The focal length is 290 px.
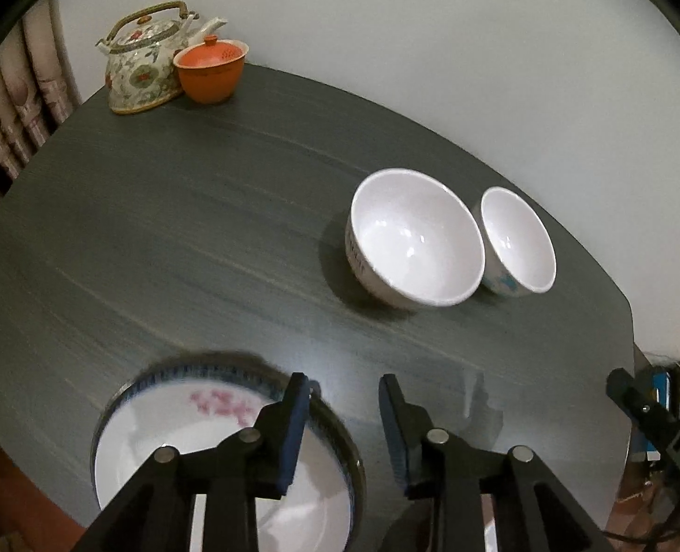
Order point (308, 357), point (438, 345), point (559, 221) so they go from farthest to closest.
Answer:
point (559, 221) → point (438, 345) → point (308, 357)

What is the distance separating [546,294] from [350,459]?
0.321m

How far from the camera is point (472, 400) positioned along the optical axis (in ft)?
0.738

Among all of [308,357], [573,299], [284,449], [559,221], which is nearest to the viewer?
[284,449]

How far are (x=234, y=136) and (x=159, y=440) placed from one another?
287 millimetres

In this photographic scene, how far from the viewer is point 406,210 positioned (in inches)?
9.49

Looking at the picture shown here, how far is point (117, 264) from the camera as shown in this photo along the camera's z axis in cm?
18.9

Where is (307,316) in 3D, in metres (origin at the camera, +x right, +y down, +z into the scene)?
(-0.025, 0.031, 0.217)

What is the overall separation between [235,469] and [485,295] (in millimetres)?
282

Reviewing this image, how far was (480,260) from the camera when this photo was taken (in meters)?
0.208

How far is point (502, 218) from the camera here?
0.272 meters

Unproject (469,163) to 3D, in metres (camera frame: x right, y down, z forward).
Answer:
(0.182, -0.164, 0.359)

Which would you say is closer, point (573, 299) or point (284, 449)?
point (284, 449)

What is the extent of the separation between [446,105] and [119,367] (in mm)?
460

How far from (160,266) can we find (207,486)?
190 mm

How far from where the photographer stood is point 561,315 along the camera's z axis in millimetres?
305

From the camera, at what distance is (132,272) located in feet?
0.626

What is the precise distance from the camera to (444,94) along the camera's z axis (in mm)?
309

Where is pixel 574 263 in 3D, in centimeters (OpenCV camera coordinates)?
(39.3, -3.2, 36.3)

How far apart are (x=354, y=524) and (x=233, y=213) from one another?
0.849ft

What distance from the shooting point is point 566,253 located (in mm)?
365

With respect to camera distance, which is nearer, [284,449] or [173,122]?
[284,449]

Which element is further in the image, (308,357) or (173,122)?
(173,122)
